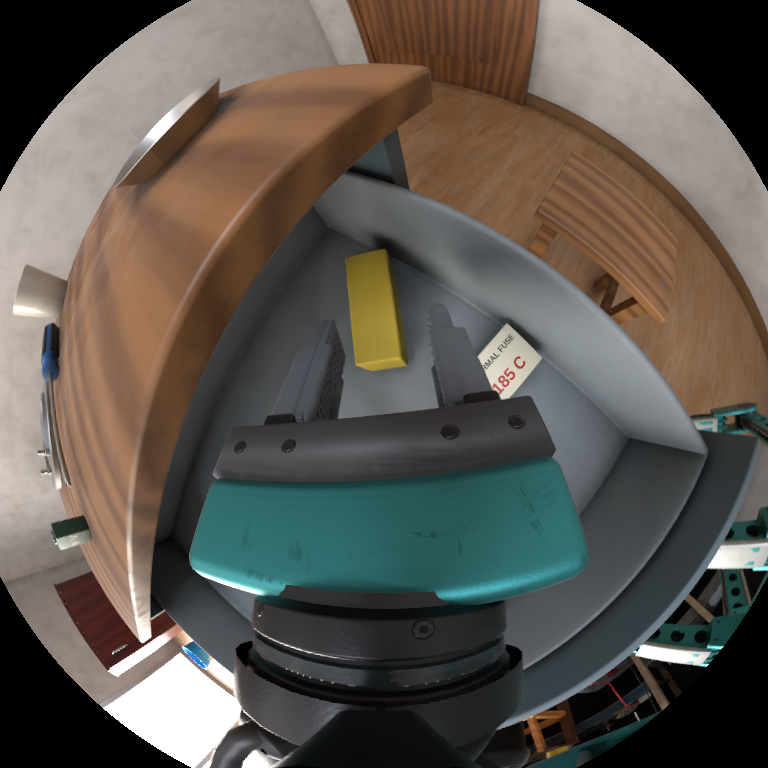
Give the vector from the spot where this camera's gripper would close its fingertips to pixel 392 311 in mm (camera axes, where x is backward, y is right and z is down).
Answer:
(-29, 6, -21)

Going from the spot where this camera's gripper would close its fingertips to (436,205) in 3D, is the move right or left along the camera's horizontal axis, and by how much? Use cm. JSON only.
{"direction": "right", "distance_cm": 2.9}

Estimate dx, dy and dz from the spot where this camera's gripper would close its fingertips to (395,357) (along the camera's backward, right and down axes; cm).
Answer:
(-2.7, 0.8, 1.3)

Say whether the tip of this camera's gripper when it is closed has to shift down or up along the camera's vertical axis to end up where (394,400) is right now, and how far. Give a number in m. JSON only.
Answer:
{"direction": "down", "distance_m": 0.045}

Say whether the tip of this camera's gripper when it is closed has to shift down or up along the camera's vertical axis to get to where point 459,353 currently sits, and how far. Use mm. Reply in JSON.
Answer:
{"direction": "down", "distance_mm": 19}

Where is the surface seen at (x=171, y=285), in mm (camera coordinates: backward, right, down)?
(-62, -72, -33)

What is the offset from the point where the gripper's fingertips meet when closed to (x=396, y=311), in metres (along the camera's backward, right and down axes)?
(-0.034, 0.009, -0.022)

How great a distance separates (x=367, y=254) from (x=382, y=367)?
9.2cm

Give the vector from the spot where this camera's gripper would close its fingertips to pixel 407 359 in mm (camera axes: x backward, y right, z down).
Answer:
(-66, 20, 10)

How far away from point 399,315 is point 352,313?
0.040 meters

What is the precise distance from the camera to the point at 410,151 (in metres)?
0.694

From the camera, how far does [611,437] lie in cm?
17.8

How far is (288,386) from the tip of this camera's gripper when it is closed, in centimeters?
7.0

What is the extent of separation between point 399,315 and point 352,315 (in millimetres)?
40

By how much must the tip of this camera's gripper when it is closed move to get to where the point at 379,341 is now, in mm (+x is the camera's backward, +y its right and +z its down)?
(-30, -3, 1)

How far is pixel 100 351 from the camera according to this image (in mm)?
78

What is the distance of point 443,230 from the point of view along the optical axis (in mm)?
134

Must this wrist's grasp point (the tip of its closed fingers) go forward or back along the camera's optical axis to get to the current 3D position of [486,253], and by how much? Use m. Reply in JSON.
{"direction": "back", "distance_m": 0.022}

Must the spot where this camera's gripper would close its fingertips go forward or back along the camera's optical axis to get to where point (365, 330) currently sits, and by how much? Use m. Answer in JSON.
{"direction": "forward", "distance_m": 0.032}

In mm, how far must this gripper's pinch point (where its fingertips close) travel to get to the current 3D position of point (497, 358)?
93
